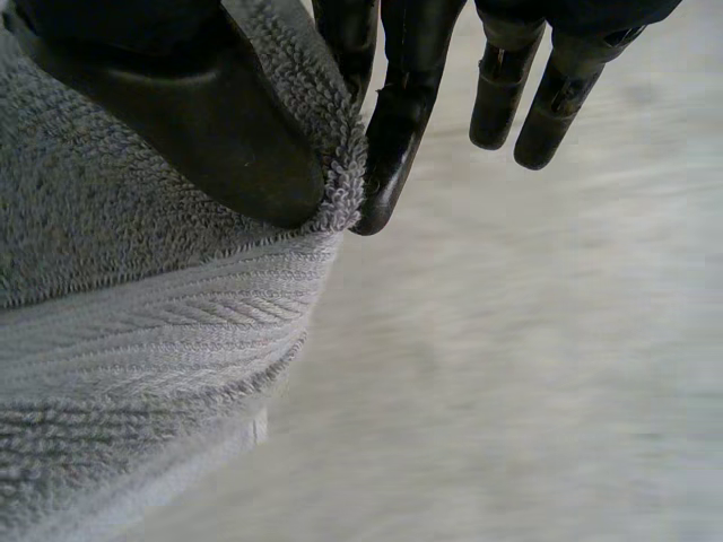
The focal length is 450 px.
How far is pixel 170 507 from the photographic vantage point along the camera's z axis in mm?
479

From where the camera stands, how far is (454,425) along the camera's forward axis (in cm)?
55.0

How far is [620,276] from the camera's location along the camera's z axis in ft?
2.083

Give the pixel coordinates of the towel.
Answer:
(136, 339)

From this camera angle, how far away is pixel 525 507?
53.7 centimetres

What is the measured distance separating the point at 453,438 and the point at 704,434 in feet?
1.118

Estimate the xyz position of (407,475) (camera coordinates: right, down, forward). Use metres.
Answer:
(0.059, 0.248, 0.527)

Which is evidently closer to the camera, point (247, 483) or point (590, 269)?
point (247, 483)

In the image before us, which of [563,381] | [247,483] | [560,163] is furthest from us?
[560,163]

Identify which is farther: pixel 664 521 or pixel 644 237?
pixel 644 237

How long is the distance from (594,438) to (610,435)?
2.3cm

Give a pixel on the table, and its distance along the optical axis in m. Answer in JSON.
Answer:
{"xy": [543, 374], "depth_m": 0.584}

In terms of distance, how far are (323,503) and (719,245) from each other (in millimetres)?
675

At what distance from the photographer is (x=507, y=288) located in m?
0.608

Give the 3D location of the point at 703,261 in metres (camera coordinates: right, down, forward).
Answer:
(0.513, -0.009, 0.654)

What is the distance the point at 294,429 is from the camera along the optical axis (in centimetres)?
51.9

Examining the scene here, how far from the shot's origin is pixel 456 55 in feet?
2.306

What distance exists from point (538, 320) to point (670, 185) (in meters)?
0.324

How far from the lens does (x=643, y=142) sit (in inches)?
27.65
